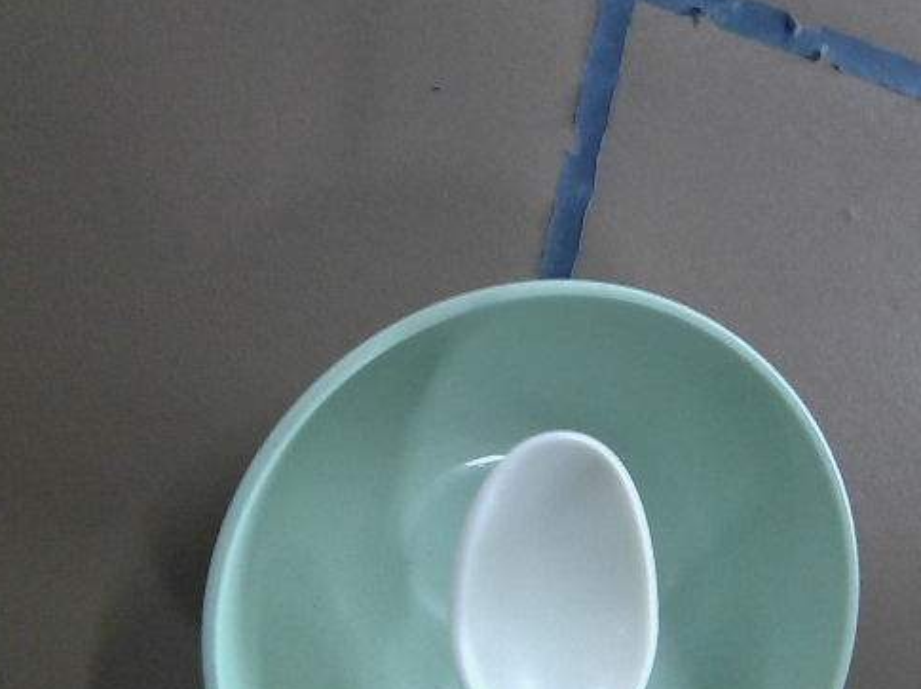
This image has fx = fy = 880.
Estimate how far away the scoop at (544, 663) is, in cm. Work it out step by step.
Actual size ≈ 3.3 cm
Edges: (456, 663), (652, 663)
Apparent size = 652 - 456 = 196 px
Distance from the camera = focal length * actual size / apparent size = 880 * 3.3 / 196 = 14.8 cm
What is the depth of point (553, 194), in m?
0.222
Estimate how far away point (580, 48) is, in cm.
21.9
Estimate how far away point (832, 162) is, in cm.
23.8
